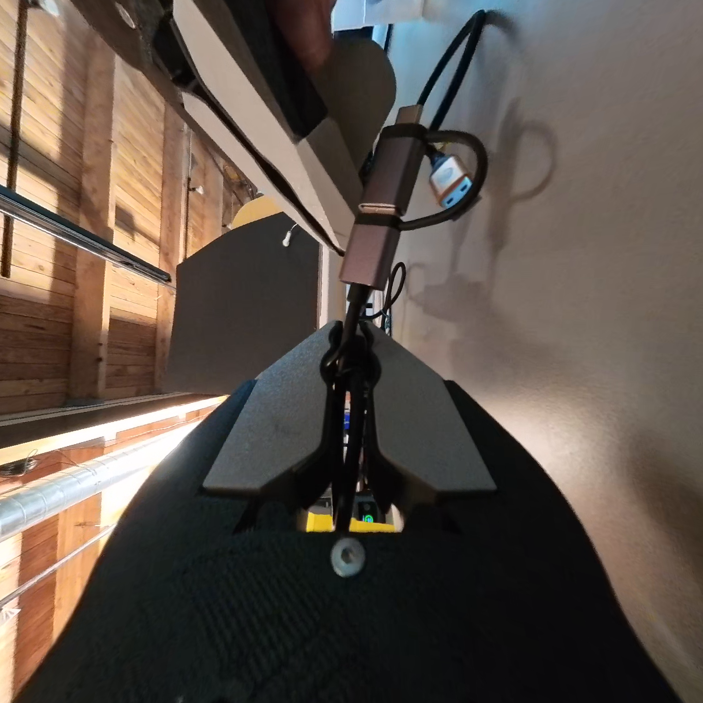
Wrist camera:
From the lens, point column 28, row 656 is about 244.7 centimetres away.
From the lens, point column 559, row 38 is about 9.0 centimetres away.
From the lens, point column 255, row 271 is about 47.8 centimetres away.
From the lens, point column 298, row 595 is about 4.5 centimetres away.
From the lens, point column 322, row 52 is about 9.2 centimetres away.
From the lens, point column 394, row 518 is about 38.7 centimetres away.
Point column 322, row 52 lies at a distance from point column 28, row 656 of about 442.4 centimetres.
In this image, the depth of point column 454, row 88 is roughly 16.5 centimetres.
